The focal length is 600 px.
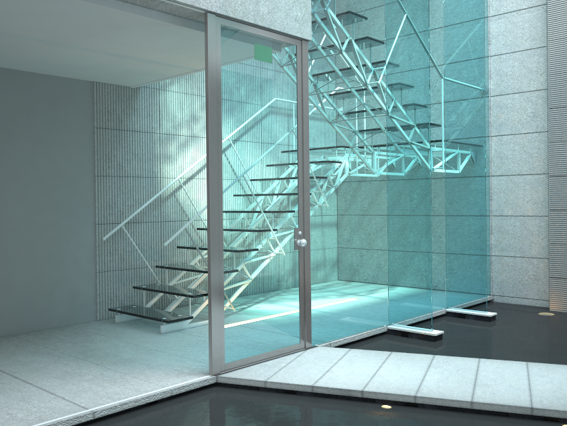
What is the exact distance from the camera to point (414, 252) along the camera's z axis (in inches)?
179

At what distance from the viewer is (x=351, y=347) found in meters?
4.23

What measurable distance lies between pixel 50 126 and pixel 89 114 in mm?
361

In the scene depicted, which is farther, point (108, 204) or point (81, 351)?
point (108, 204)

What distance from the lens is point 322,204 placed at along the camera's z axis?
4.11 meters

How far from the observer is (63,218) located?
483 cm

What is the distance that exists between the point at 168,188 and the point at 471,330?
2921 millimetres

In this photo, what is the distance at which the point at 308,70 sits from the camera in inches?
157

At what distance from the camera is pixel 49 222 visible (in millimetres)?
4742

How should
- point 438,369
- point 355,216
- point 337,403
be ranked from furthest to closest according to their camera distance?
1. point 355,216
2. point 438,369
3. point 337,403

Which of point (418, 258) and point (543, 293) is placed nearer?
point (418, 258)

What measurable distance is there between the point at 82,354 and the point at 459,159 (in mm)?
3461

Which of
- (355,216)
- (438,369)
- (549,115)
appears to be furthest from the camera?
(549,115)

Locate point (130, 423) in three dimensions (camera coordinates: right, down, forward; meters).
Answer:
(-0.72, 0.99, 2.83)

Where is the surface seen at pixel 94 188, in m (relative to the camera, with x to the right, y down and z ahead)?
(-1.59, -0.21, 5.02)

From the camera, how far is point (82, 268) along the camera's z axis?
4947 mm

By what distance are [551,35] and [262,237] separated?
360 centimetres

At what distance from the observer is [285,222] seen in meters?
3.83

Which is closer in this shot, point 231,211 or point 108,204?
point 231,211

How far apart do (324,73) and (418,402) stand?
7.37ft

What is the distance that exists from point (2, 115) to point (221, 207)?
2140 mm

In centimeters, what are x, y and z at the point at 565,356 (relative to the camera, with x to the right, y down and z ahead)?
(185, 94, 392)

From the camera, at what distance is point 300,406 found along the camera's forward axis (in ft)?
9.98
